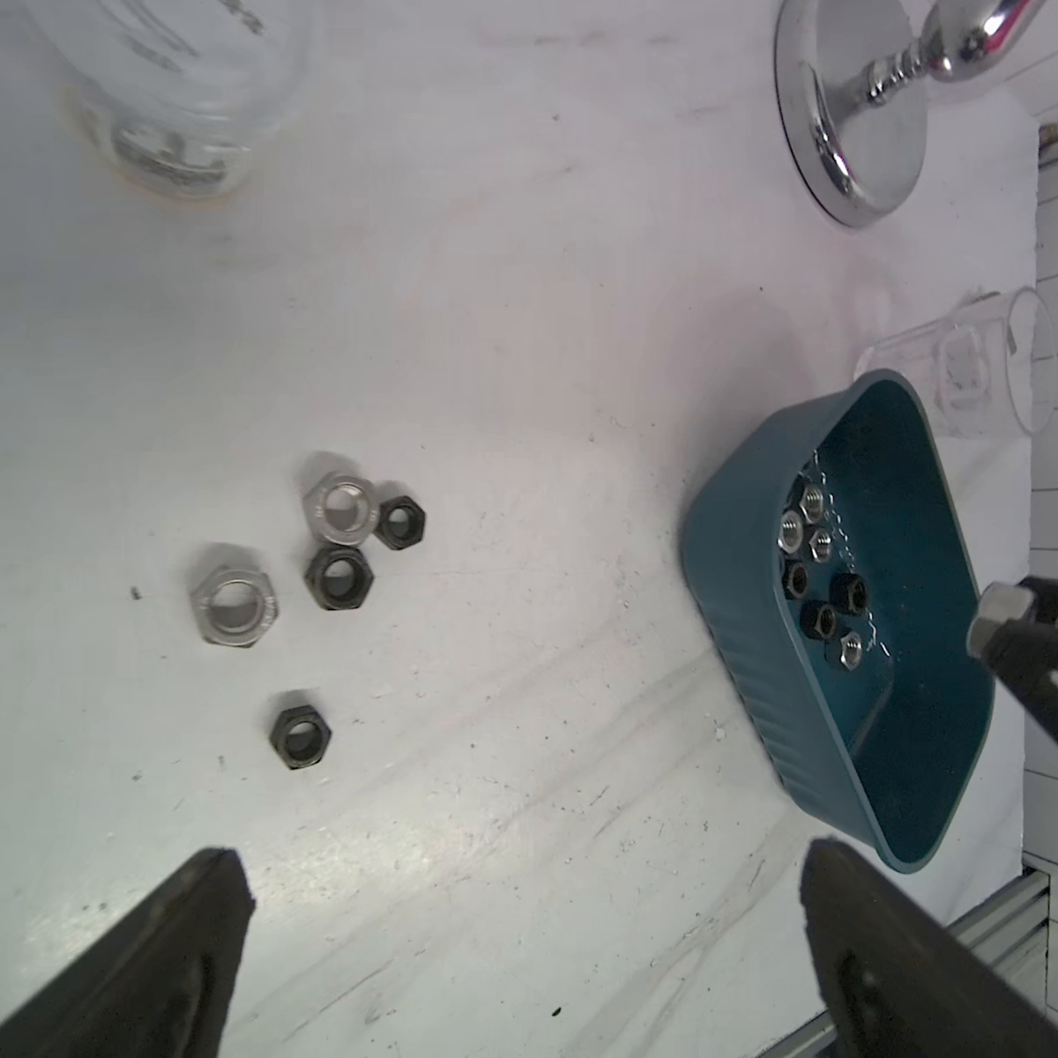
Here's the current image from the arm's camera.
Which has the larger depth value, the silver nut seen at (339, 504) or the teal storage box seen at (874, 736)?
I think the teal storage box.
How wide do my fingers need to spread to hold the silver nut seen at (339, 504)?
Probably around 2.7cm.
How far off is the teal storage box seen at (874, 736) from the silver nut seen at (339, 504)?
Estimated: 38.1cm.
